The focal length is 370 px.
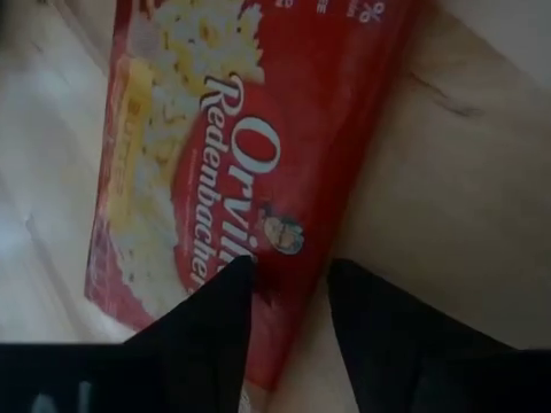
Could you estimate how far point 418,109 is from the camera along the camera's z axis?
0.090 meters

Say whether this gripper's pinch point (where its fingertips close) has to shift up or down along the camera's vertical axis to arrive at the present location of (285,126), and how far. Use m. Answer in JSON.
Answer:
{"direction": "up", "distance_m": 0.041}

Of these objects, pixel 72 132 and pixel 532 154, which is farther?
pixel 72 132

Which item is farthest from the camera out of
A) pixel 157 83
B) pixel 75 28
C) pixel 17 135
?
pixel 17 135

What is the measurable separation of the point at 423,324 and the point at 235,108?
7.2cm

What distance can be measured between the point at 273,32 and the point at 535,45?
5.7 centimetres

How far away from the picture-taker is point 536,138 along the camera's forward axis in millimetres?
78

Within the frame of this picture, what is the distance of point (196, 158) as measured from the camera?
0.377ft

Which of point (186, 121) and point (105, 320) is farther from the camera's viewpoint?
point (105, 320)

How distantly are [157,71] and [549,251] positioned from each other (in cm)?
11.7

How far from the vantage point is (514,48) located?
7.8 centimetres

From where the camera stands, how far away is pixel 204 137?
0.367ft

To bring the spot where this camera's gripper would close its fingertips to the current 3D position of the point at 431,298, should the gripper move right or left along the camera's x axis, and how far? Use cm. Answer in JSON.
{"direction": "right", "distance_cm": 3.2}

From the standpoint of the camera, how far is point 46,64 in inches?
8.18

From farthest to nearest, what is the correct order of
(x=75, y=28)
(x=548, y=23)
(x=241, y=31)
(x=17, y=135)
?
(x=17, y=135) > (x=75, y=28) > (x=241, y=31) > (x=548, y=23)

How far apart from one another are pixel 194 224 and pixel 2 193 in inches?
8.78

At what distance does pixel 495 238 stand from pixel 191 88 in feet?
0.297

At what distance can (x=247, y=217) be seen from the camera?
10.7 centimetres

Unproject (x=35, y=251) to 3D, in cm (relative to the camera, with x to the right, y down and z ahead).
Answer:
(-16.0, 3.0, 24.0)

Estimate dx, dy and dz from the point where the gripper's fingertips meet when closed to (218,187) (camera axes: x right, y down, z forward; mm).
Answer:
(-24, -26, 2)

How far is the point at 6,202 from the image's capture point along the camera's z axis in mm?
260

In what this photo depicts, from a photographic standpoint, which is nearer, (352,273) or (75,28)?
(352,273)

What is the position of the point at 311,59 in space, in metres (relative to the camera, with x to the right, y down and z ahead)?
(0.009, -0.035, 0.089)

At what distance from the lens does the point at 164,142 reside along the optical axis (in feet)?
0.401

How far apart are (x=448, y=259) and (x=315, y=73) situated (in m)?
0.055

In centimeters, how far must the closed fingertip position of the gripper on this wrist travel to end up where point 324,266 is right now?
0.9

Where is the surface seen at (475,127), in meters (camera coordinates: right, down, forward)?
(0.045, -0.018, 0.084)
